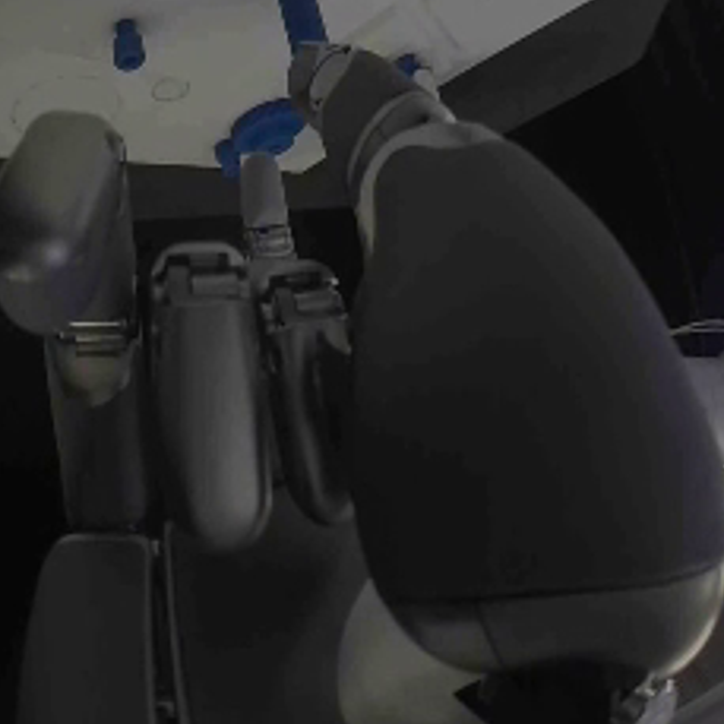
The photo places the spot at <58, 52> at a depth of 136 mm.
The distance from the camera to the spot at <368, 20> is 226 mm.
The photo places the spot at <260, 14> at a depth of 171 mm.
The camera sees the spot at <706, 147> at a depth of 995 mm.
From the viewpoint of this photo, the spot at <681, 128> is 1015 mm away.
